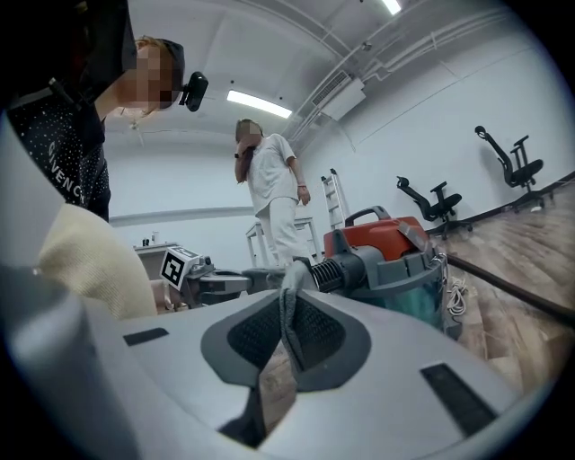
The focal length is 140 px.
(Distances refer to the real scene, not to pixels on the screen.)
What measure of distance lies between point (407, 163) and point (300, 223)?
232.4 cm

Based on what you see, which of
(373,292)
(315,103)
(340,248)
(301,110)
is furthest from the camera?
(301,110)

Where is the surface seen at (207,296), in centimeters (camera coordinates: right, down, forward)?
(-16.3, 13.9, 23.1)

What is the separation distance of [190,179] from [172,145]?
1.083 m

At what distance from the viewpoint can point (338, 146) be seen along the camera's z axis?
3.052 m

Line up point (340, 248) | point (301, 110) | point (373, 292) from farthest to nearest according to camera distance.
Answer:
point (301, 110) > point (340, 248) > point (373, 292)

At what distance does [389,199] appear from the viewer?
91.06 inches

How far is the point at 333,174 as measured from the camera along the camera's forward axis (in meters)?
3.153

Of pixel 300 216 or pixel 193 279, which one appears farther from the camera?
pixel 300 216

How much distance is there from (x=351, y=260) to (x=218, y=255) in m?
2.916

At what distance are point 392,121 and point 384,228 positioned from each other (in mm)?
3280

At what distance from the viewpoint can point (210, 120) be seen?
244.5cm

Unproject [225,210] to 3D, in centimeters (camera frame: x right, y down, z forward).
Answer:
(-143.5, -37.5, 293.7)

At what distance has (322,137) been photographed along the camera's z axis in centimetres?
336.3

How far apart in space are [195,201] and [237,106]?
2.303 metres

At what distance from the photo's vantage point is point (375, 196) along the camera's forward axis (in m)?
2.551

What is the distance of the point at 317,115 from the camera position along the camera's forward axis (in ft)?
9.134

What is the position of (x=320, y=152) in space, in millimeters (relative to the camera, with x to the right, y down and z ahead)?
(904, -2137, 3544)

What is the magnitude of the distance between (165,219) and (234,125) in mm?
2717

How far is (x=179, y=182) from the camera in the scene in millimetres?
2375

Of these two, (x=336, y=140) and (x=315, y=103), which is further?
(x=336, y=140)

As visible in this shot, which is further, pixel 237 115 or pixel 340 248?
pixel 237 115

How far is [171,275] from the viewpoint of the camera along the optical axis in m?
0.227
